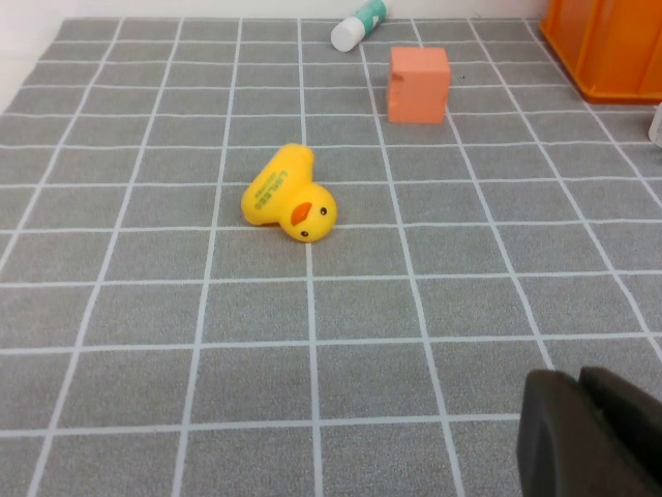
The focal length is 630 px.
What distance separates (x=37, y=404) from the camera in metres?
0.247

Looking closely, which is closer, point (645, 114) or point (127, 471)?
point (127, 471)

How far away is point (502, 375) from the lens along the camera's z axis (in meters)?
0.260

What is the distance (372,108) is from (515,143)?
9.7cm

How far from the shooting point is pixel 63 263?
307mm

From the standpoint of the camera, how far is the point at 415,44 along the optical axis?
0.509 m

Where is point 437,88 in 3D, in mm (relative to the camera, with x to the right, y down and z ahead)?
(68, -109, 394)

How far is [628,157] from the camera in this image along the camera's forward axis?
0.384 m

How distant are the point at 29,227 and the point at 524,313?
0.250 metres

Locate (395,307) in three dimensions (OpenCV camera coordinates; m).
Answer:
(0.031, 0.020, 0.287)

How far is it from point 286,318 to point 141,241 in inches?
3.62

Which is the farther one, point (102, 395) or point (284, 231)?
point (284, 231)

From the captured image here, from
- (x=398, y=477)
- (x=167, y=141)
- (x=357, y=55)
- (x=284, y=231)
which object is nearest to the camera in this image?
(x=398, y=477)

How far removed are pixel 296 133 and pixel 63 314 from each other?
18.7 centimetres

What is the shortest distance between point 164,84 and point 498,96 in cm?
23.5

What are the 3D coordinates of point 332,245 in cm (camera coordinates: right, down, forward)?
(0.3, -0.9, 31.9)

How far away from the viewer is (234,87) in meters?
0.446

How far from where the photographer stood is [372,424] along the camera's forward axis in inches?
9.51

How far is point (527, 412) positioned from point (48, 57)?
0.477 meters

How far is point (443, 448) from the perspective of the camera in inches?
9.21

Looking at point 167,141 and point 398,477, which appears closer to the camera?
point 398,477

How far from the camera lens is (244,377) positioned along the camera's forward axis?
0.844 feet

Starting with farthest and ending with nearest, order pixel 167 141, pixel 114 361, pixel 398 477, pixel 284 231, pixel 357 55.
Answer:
pixel 357 55 > pixel 167 141 > pixel 284 231 > pixel 114 361 > pixel 398 477
